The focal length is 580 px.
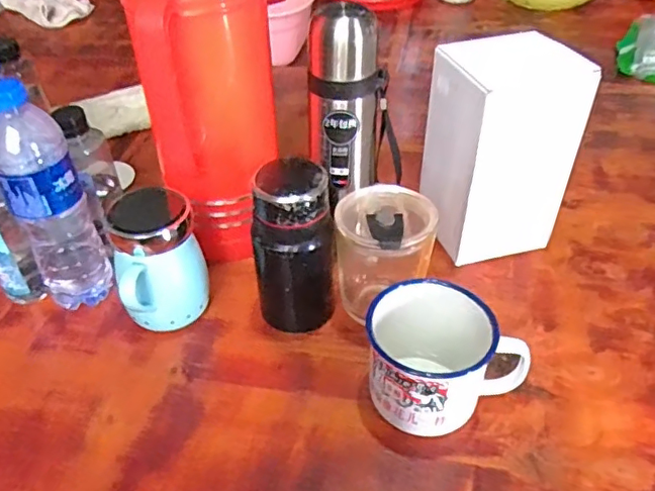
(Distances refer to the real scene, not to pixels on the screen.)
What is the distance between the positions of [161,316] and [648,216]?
53.8cm

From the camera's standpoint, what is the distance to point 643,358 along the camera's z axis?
1.717ft

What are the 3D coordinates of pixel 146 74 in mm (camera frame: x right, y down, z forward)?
(-155, -146, 484)

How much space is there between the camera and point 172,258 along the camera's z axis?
1.674ft

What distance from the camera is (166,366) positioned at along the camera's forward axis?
0.53 metres

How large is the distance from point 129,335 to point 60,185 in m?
0.16

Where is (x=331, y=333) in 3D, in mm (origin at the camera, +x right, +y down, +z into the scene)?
(3, 84, 551)

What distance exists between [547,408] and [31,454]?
0.42 meters

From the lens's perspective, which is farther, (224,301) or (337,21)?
(224,301)

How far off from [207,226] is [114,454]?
0.25 meters

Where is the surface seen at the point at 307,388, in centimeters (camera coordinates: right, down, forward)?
(-1.8, 12.5, 50.3)

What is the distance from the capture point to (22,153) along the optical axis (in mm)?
475

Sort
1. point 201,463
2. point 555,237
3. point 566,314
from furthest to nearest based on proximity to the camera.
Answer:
point 555,237 > point 566,314 > point 201,463

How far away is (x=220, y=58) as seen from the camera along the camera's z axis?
50.3cm

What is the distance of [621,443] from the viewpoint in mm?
462

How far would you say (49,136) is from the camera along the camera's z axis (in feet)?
1.57

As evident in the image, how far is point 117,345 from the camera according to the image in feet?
1.81

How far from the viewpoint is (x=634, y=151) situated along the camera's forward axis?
2.531 feet

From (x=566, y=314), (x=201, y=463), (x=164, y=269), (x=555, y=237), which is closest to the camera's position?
(x=201, y=463)

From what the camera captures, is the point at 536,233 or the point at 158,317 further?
the point at 536,233

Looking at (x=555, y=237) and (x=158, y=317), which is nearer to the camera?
(x=158, y=317)

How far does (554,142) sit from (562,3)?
0.79 meters

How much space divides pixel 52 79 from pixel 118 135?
247 millimetres
